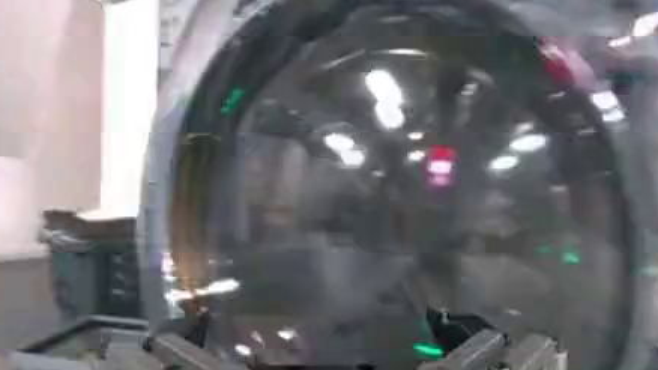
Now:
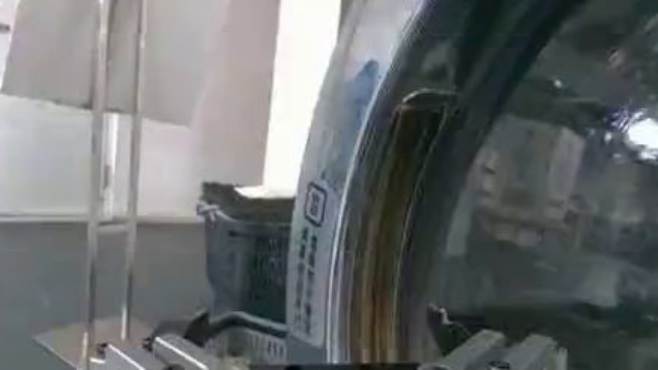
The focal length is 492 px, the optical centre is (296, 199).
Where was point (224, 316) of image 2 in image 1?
[77, 322]
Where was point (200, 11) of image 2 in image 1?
[30, 52]
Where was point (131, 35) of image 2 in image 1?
out of view
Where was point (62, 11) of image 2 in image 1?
out of view
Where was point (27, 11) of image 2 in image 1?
out of view
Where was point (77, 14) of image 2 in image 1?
out of view
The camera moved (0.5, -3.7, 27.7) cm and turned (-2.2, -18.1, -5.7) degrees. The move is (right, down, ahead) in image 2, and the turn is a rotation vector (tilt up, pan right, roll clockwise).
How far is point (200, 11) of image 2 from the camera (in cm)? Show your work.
Same point in image 1: (30, 52)
Lens distortion: small
Without the rotation = (30, 52) rotated by (2.2, 18.1, 5.7) degrees = (219, 31)
Shift in y = 31 - 11 = 20 px
Pixels from centre = 31 - 199 = -168 px
Depth = (focal length · move down - pixels from centre · move ahead) / shift = (492 · (-3.7) - (-168) · 27.7) / 20 = (-1820.4 - (-4653.6)) / 20 = 2833.2 / 20 = 141.7 cm
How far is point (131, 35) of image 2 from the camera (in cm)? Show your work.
Same point in image 1: out of view, so can't triangulate
Estimated depth ≈ 132.0 cm
